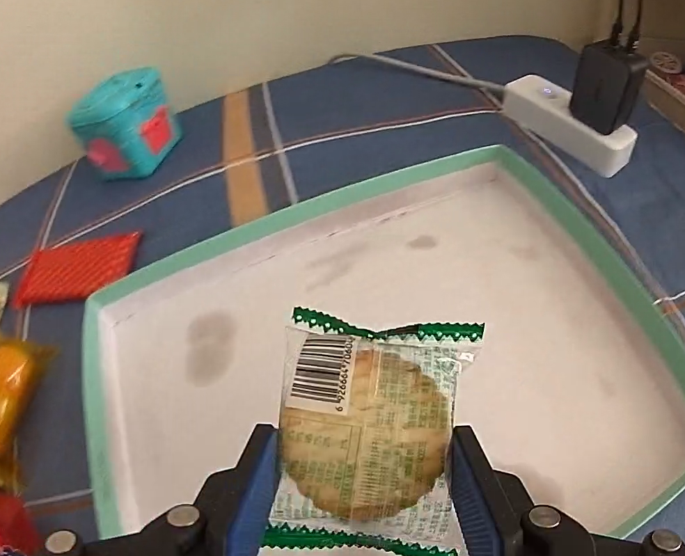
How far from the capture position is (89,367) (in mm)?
208

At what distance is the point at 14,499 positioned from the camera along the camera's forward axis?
0.527 ft

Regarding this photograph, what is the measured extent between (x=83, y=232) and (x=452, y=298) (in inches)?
12.11

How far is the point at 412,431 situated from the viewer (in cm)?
10.7

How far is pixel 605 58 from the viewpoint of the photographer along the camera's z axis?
23.1 cm

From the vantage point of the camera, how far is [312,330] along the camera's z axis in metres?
0.130

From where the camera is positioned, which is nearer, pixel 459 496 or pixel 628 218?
pixel 459 496

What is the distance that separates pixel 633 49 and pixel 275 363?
1.067 feet

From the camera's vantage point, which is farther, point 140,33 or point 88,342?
point 140,33

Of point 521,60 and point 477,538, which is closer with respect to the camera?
point 477,538

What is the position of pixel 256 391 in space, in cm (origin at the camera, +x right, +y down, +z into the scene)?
(-4.5, 5.8, 21.5)

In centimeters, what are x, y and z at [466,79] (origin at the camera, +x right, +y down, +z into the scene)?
(11.8, -19.5, 37.3)

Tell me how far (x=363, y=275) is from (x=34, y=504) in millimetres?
255

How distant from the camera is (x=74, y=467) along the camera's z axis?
201mm

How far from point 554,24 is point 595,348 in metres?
0.483

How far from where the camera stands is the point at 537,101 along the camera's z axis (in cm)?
30.5

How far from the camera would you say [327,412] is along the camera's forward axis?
11.3cm
